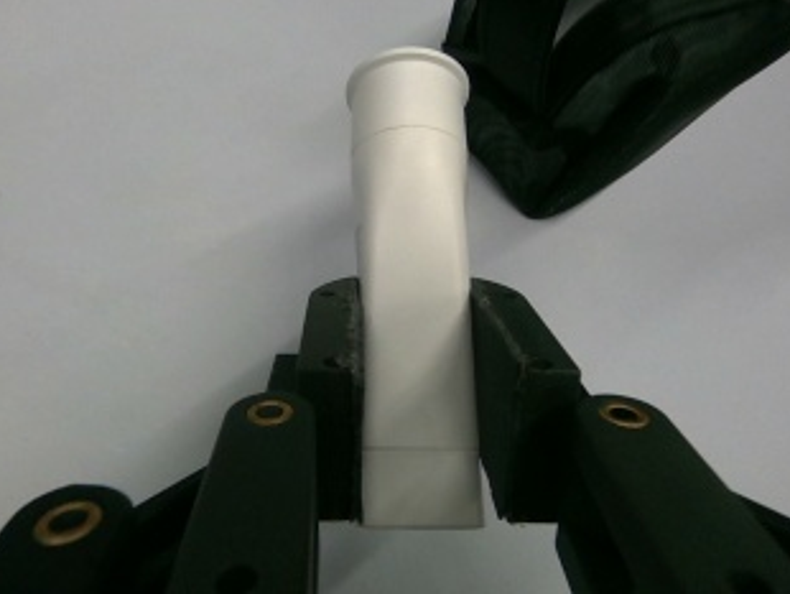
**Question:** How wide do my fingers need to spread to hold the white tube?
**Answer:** 2 cm

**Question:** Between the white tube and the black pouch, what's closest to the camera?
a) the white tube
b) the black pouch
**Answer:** a)

